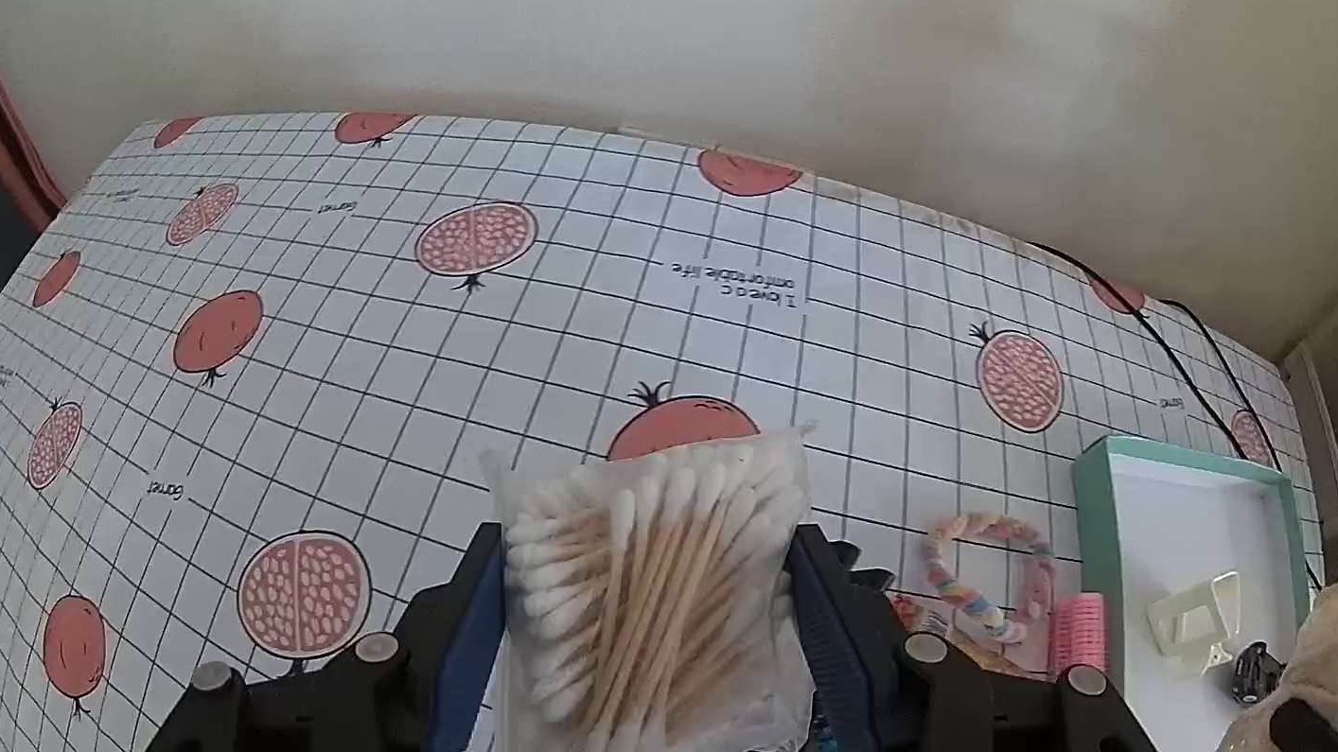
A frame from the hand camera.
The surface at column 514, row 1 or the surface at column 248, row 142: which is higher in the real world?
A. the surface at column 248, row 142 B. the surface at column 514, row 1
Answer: B
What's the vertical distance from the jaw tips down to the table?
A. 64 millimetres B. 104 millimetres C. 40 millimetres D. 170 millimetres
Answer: B
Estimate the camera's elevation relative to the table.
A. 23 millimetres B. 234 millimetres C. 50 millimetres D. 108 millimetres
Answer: B
